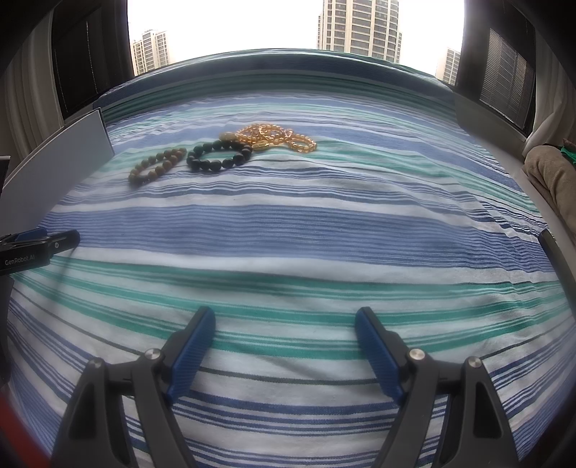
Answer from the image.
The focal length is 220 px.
**Is pixel [186, 95] less than 8.2 in out from the lens?**
No.

**Is pixel [287, 367] less than 1.9 in out from the lens?**
No.

**Is pixel [239, 327] less than 2 in out from the lens?**
No.

